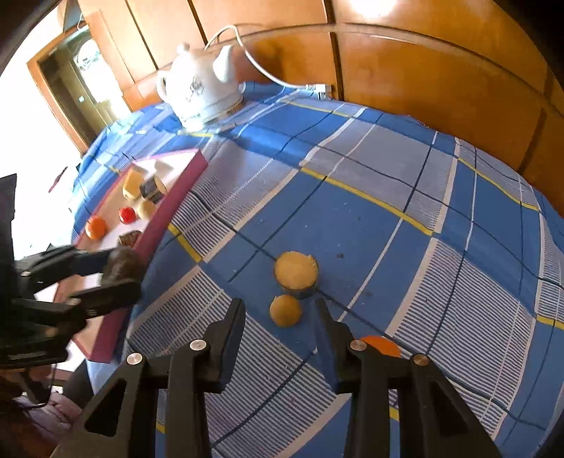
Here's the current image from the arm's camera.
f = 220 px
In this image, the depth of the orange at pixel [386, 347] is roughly eleven centimetres.
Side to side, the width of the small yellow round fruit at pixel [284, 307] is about two centimetres.
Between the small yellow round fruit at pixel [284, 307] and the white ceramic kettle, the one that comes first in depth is the small yellow round fruit.
